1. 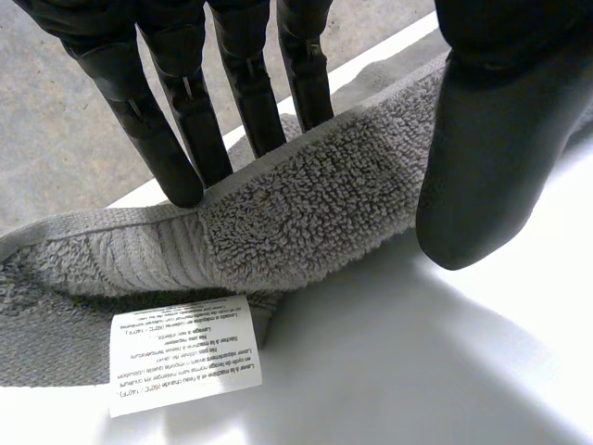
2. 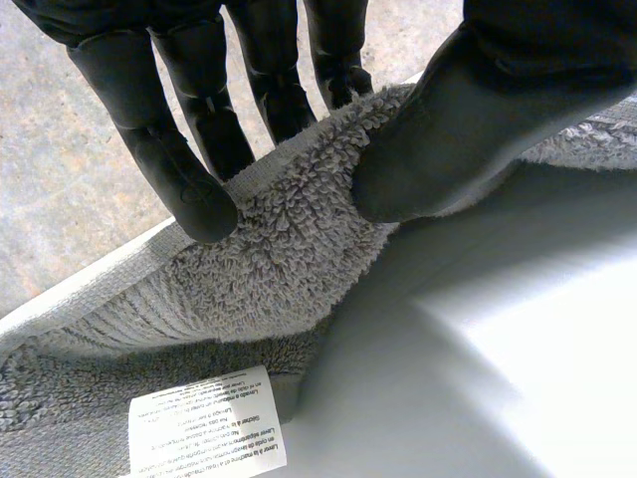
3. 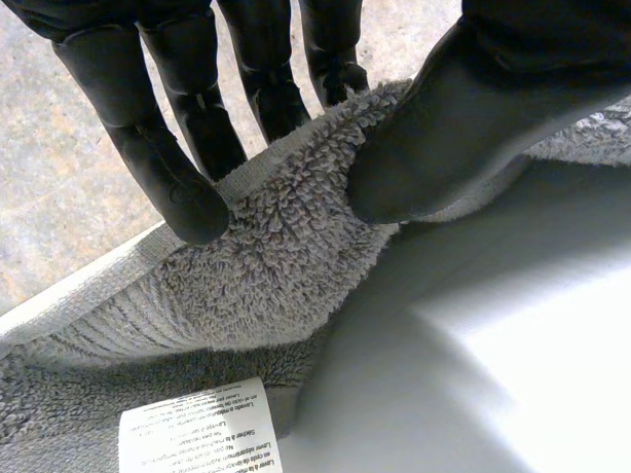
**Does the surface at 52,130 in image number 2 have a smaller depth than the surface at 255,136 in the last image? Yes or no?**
Yes.

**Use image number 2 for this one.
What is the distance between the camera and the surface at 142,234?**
About 647 mm.

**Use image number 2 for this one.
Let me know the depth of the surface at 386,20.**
About 705 mm.

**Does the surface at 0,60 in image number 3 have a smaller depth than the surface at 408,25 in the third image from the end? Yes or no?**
Yes.

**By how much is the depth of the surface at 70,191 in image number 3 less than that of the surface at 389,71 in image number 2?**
133 mm.

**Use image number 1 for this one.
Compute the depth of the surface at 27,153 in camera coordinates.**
About 566 mm.

